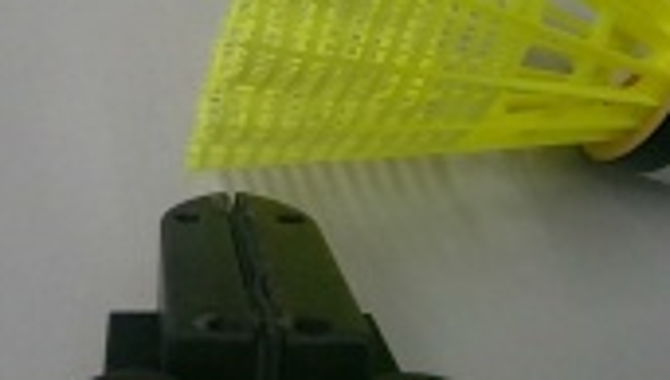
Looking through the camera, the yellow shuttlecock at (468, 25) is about 10.3 centimetres away.
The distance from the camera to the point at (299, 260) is 8.9 centimetres.
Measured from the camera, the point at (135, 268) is 13.1 centimetres away.
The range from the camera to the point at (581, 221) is 13.7 centimetres.
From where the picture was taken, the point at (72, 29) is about 14.5 centimetres away.
